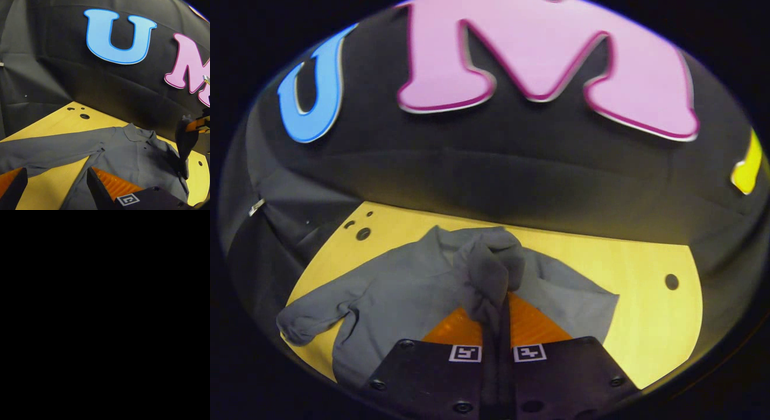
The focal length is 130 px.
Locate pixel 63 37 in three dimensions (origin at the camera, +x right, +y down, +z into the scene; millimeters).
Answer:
(-176, -406, 549)

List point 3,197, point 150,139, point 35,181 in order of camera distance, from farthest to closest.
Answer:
point 150,139 → point 35,181 → point 3,197

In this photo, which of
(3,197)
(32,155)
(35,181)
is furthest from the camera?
(32,155)

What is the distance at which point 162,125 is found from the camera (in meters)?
0.665

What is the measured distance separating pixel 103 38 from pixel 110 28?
0.071 meters

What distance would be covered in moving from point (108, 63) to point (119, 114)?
325 mm

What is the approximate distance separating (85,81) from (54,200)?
0.619 m

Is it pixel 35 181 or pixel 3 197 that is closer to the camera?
pixel 3 197

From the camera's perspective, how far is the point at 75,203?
20.4cm

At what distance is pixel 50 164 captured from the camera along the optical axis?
29.3 centimetres

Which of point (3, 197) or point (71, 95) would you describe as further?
point (71, 95)

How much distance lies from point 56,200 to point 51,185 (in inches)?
1.98

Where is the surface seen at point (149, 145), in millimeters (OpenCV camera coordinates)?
(237, 208, 566)

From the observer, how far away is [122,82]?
616 millimetres

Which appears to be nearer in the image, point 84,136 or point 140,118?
point 84,136

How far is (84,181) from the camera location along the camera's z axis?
280 millimetres

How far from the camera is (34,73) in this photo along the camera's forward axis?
63.4 centimetres

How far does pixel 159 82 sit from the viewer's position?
55.4 centimetres

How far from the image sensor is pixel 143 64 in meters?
0.534

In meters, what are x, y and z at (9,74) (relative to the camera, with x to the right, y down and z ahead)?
(-0.522, -0.217, 0.549)

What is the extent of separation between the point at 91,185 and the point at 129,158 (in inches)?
13.36

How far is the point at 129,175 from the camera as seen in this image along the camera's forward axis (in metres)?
0.339

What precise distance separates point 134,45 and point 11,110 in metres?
0.795
